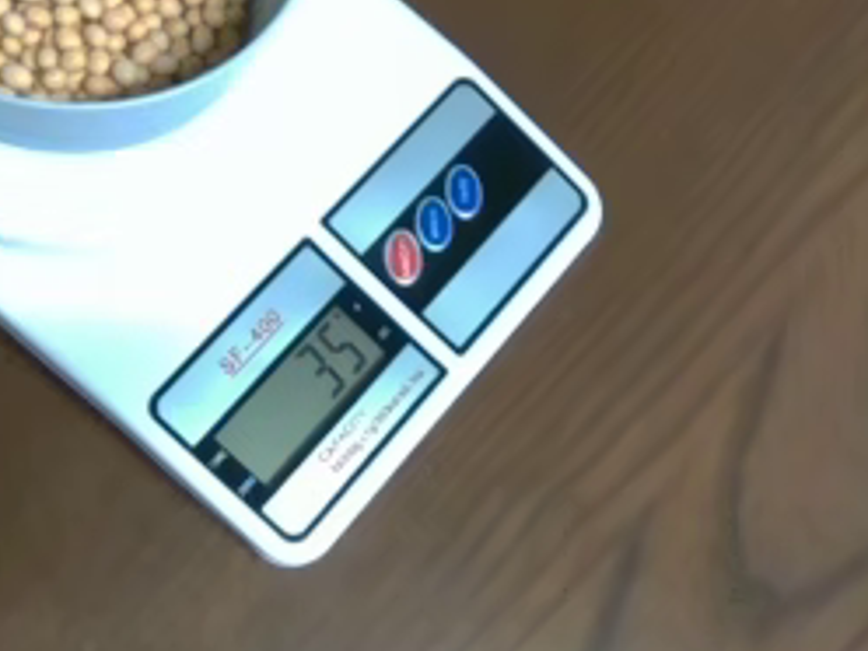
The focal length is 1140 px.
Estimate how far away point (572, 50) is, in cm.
37.5
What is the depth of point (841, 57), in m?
0.395
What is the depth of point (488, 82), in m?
0.341
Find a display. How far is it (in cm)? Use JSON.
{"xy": [334, 358], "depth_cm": 31.5}
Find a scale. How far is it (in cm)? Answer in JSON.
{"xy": [264, 274], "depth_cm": 31.3}
